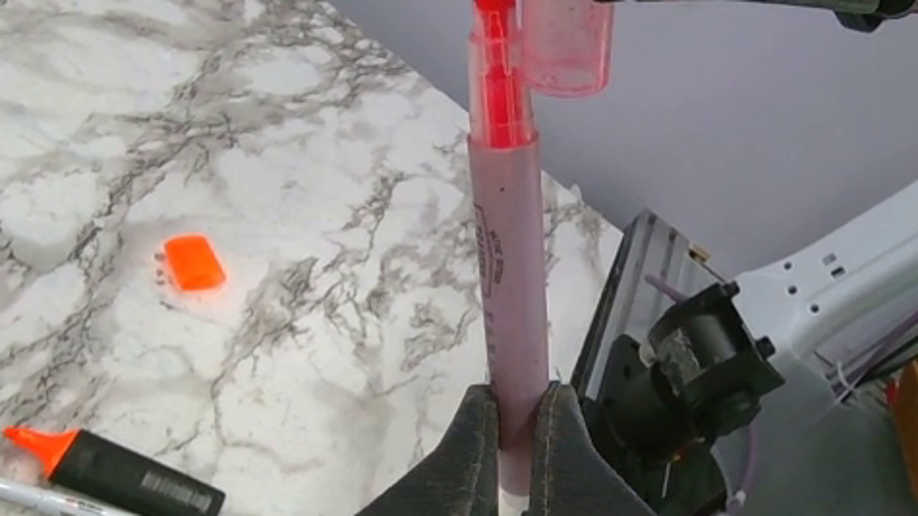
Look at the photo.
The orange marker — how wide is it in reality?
approximately 1.0 in

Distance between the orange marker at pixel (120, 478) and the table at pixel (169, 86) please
approximately 12.3 in

